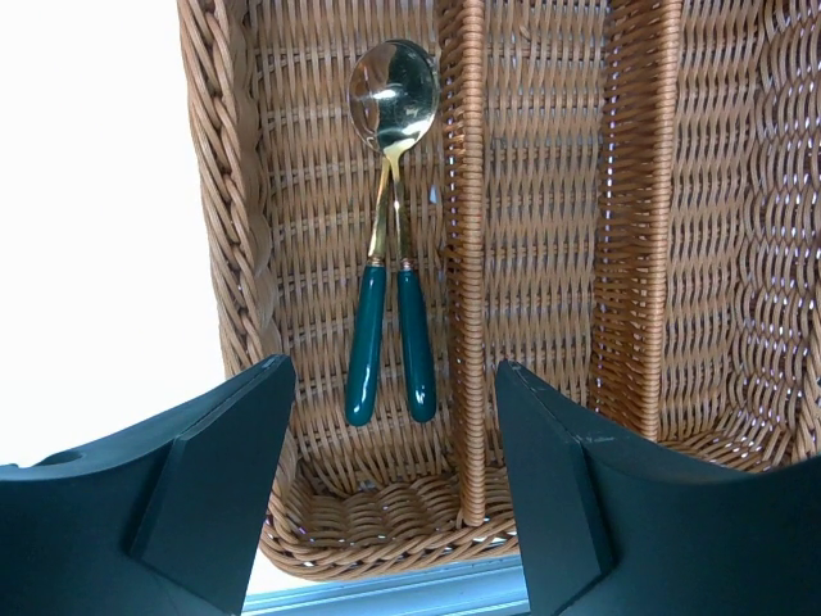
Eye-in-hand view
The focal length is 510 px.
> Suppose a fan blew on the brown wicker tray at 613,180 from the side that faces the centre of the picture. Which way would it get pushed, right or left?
right
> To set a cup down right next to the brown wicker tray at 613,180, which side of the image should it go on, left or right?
right
